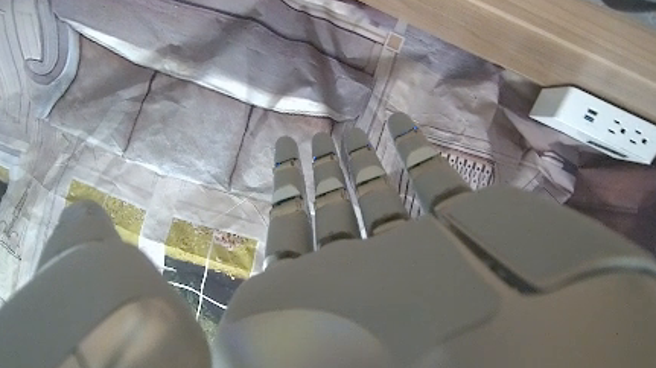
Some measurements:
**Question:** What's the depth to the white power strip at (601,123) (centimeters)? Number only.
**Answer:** 46.7

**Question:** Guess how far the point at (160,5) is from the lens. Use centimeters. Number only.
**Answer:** 52.8

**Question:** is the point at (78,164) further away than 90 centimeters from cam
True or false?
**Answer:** False.

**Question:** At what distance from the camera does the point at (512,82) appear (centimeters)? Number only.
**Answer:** 54.7

